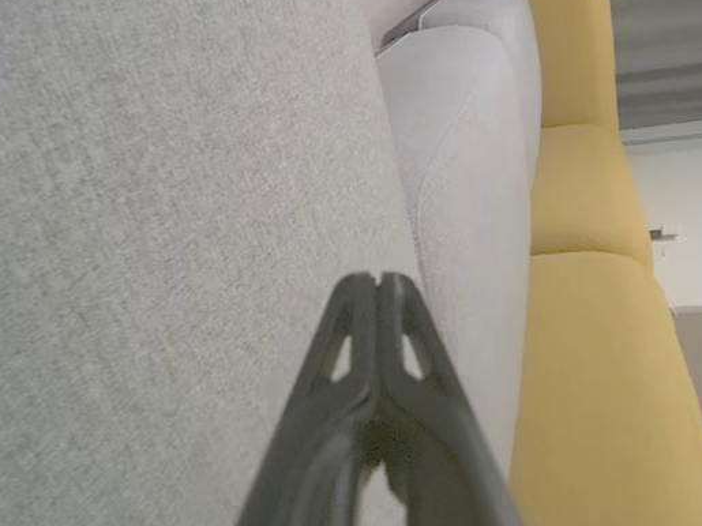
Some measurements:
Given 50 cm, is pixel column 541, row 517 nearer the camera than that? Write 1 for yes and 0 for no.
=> 0
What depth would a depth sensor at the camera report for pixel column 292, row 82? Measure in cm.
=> 27.4 cm
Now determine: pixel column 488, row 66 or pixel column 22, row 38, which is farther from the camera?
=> Pixel column 488, row 66
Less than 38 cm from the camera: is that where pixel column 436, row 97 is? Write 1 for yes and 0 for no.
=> 0
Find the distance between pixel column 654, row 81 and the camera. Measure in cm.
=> 345.9 cm
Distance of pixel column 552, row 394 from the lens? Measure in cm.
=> 121.5 cm
